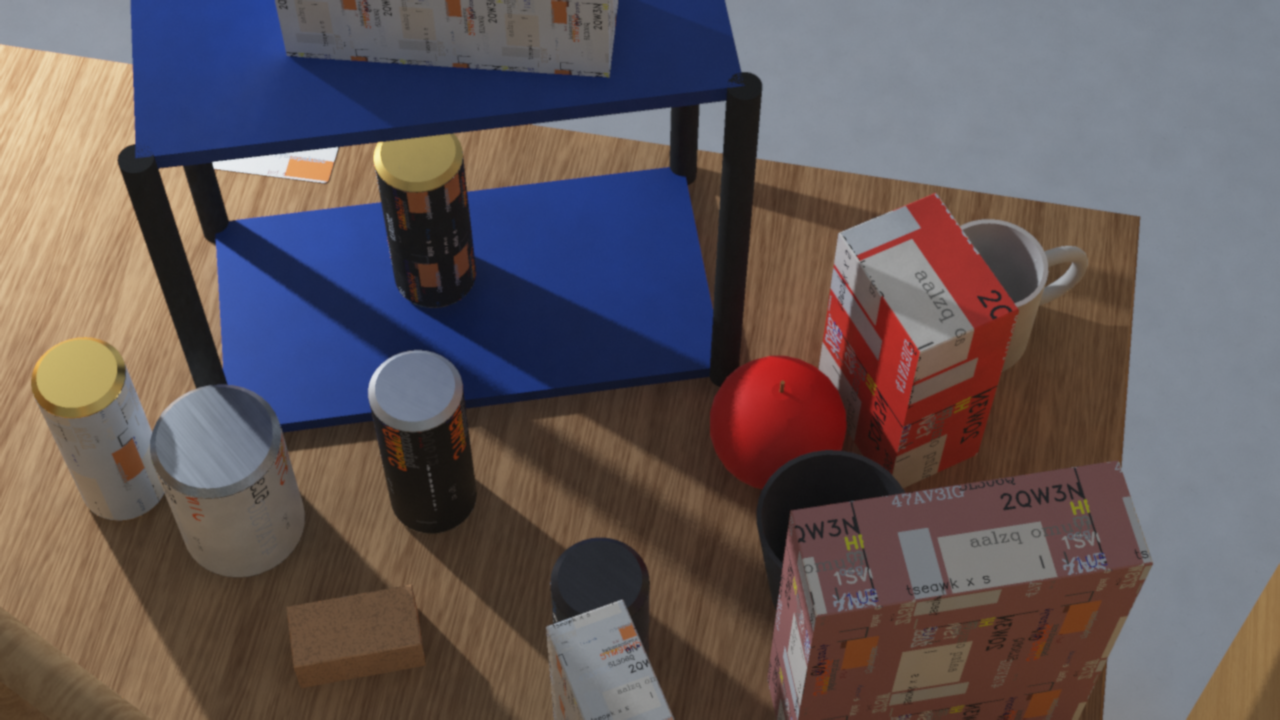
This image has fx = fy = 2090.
What's the camera depth reading for the point at (848, 489)? Reply in plain English.
=> I'd say 1.22 m.
Estimate depth: the can seen at (98, 426). Reply in plain English.
=> 1.18 m.
Is the separation between the box seen at (355, 636) and the camera under 1.5 m? (Y/N)
=> Y
Which is farther out, the point at (881, 461) or the point at (342, 118)? Reply in plain English.
=> The point at (881, 461) lies farther out.
Pick the nearer of the point at (1126, 334) and the point at (1265, 677). Reply in plain English.
=> The closer one is the point at (1126, 334).
Tell me the depth offset from the point at (1014, 676) to the point at (389, 264). Reply in plain English.
=> 0.24 m more distance.
